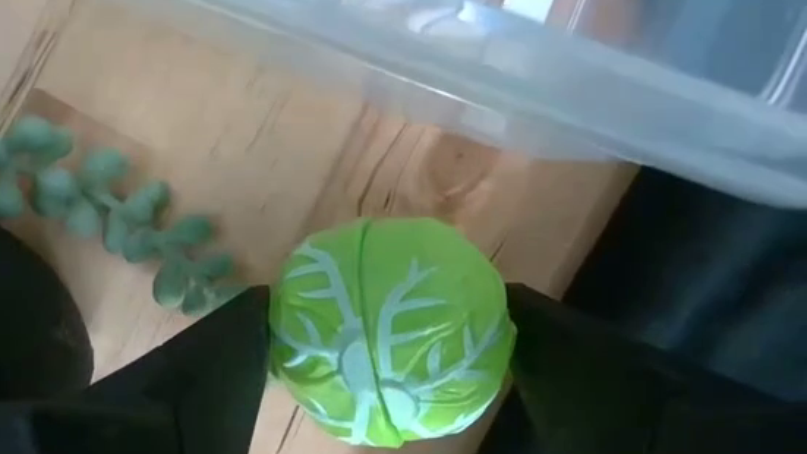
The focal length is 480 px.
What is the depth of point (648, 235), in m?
0.113
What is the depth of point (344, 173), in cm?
12.4
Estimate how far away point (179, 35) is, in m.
0.124
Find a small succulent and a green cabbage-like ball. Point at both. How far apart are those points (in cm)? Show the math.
Small succulent: at (69, 195), depth ≈ 10.6 cm
Green cabbage-like ball: at (391, 325), depth ≈ 8.5 cm
Gap across the image ≈ 7.5 cm
Depth gap = 10.6 - 8.5 = 2.1 cm
Straight-line distance = √(gap across the image² + depth gap²) = √(7.5² + 2.1²) = 7.8 cm
